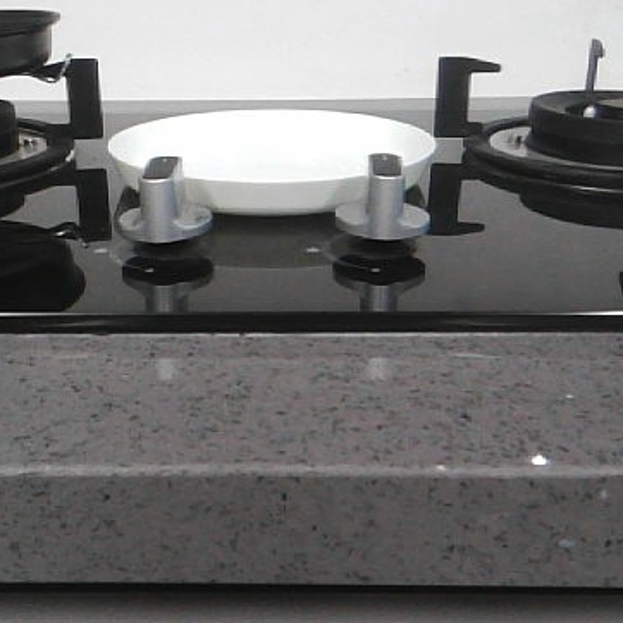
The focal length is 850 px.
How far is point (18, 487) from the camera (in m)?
0.236
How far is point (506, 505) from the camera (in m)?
0.236
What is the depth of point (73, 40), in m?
0.773
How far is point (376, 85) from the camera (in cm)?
77.8
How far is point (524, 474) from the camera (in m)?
0.233
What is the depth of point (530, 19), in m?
0.759
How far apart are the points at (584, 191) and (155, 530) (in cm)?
32.5
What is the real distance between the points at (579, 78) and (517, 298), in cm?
21.5
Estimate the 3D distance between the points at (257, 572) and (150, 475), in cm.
4.4
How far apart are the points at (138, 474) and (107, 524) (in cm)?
1.9
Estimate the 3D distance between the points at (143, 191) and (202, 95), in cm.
46.8
